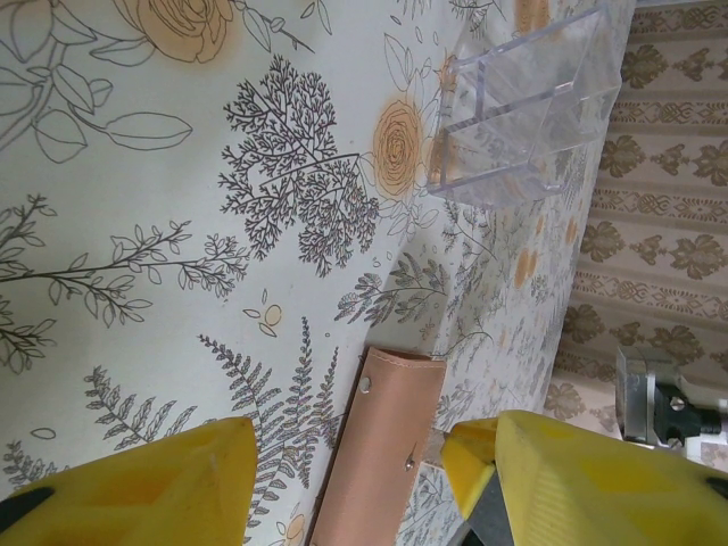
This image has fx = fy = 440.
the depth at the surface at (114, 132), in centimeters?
9.4
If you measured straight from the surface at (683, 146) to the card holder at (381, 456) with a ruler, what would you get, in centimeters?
71.1
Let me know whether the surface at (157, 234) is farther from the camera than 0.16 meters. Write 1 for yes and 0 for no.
0
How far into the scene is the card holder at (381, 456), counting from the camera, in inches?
7.6
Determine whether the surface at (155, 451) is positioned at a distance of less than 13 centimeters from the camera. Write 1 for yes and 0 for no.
1
